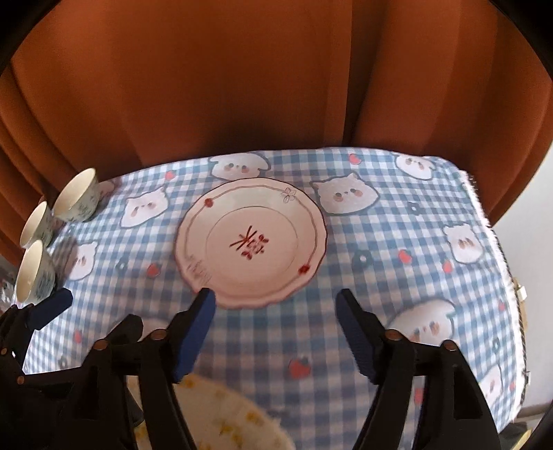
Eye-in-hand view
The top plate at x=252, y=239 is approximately 17.1 cm in width.
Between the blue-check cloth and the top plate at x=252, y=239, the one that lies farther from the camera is the top plate.
